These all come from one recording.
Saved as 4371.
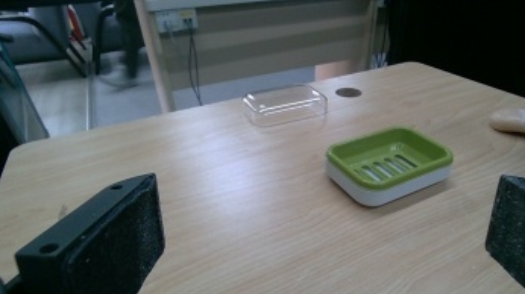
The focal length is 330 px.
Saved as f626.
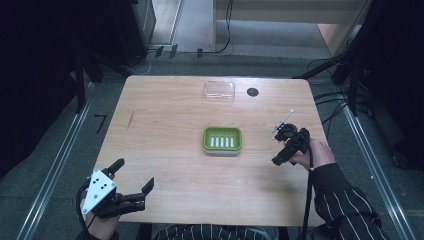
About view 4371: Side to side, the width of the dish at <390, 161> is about 0.134 metres.
